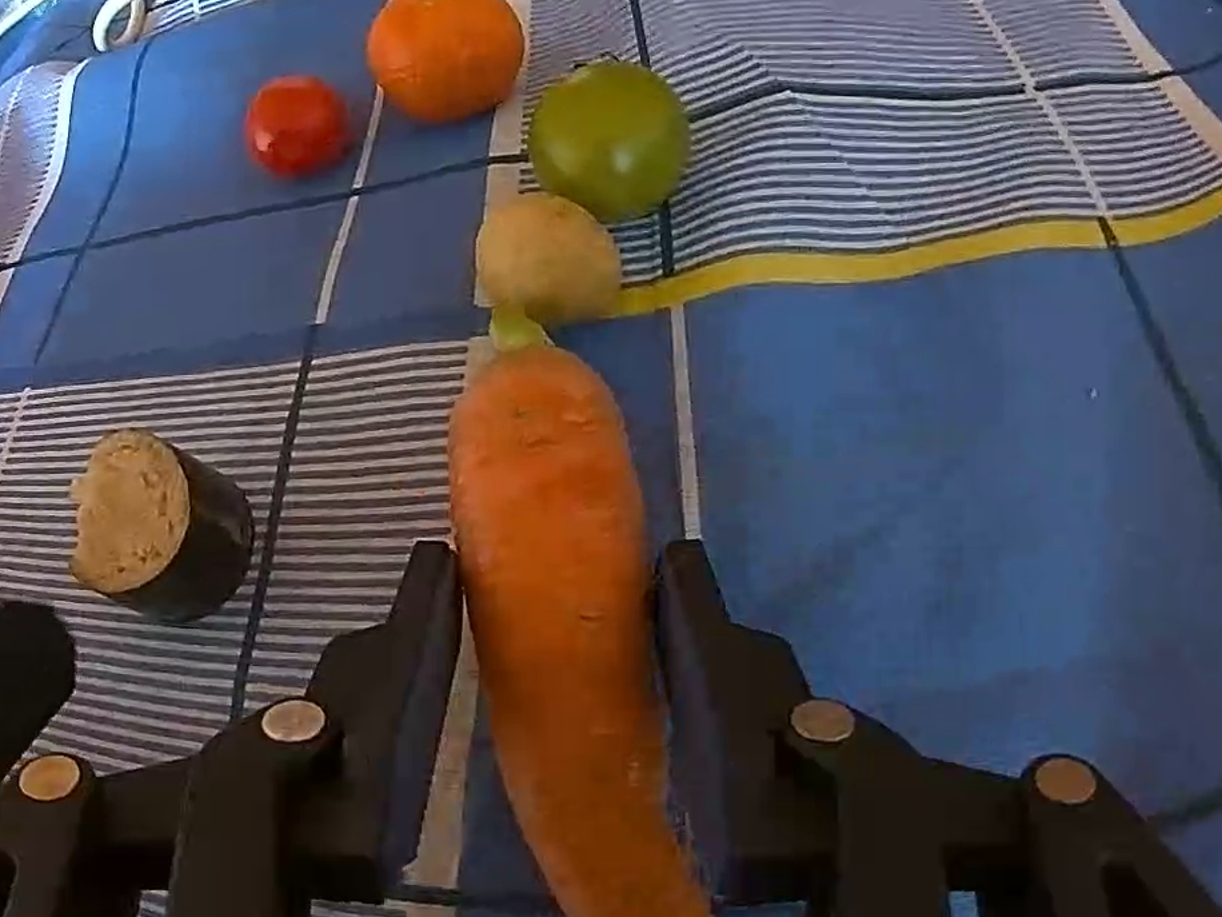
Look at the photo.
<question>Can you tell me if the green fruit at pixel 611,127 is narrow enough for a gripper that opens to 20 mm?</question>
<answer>No</answer>
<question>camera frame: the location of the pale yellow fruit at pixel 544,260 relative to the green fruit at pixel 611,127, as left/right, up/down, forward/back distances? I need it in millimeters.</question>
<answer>13 to the left, then 27 down, then 7 back</answer>
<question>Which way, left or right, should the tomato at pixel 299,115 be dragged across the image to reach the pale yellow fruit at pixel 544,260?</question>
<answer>right</answer>
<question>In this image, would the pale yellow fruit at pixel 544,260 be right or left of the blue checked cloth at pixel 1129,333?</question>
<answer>left</answer>
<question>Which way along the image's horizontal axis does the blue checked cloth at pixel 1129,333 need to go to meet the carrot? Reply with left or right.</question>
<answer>left</answer>
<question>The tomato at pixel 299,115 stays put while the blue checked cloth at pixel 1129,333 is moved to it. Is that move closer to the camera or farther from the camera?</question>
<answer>farther</answer>
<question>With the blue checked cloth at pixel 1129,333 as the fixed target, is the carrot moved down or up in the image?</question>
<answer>up</answer>
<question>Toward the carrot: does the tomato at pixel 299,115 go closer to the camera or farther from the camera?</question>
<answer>closer</answer>
